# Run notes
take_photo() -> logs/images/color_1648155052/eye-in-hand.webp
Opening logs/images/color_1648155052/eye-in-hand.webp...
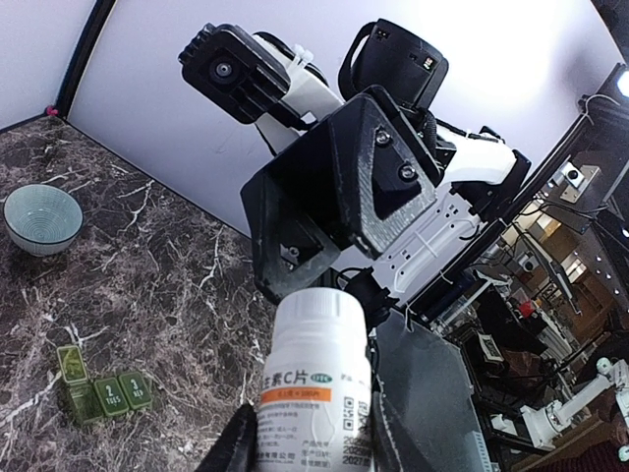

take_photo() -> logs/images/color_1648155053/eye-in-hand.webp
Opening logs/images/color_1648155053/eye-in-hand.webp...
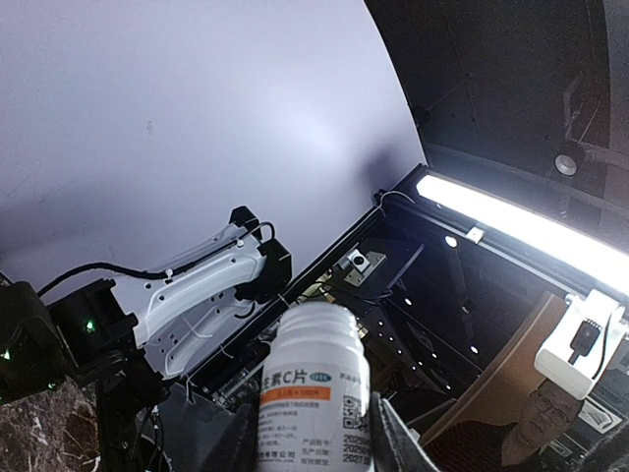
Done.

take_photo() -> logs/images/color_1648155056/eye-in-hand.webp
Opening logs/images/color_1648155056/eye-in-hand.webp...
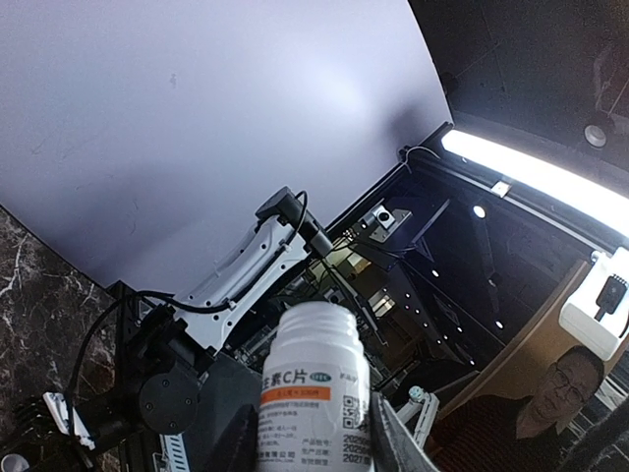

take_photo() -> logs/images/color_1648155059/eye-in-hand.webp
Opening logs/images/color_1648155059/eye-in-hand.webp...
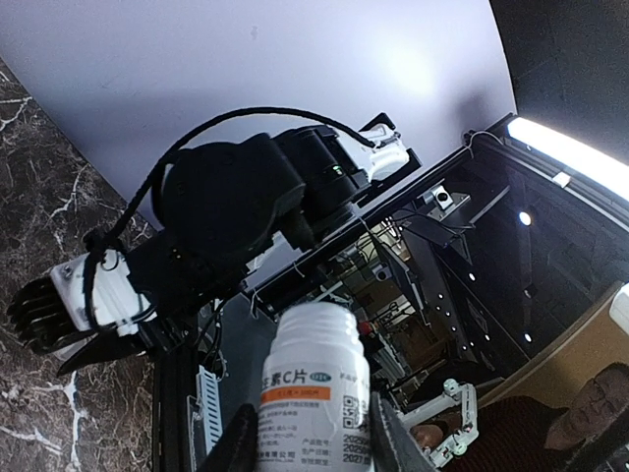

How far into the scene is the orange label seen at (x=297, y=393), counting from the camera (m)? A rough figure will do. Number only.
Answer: 0.08
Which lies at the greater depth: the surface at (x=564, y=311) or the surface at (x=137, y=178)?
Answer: surface at (x=564, y=311)
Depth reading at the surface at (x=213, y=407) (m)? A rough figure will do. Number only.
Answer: 0.45
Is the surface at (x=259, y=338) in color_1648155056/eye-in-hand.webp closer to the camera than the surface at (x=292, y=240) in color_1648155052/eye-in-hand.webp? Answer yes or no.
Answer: No.
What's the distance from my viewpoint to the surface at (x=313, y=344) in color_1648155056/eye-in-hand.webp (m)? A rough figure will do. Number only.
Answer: 0.09
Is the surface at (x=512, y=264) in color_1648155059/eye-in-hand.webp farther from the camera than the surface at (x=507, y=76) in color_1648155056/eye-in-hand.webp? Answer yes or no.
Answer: Yes.
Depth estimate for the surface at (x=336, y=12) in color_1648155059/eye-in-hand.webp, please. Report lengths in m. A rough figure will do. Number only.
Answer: 0.57
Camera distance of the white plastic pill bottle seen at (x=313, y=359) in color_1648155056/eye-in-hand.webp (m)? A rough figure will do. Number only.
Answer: 0.09
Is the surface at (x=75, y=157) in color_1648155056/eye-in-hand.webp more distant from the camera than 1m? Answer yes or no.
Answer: No.
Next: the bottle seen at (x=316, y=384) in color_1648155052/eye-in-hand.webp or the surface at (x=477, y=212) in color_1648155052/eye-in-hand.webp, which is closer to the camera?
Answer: bottle seen at (x=316, y=384) in color_1648155052/eye-in-hand.webp
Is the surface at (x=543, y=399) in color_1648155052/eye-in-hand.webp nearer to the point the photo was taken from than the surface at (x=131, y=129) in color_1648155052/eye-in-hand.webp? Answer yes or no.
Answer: No.
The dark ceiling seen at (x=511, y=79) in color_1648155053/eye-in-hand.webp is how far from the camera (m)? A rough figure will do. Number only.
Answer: 2.03
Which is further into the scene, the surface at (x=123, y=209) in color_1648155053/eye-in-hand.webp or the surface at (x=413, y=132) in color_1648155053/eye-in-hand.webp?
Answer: surface at (x=413, y=132) in color_1648155053/eye-in-hand.webp
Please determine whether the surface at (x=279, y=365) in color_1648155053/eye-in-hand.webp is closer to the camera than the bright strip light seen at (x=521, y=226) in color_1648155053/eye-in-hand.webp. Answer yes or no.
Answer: Yes.
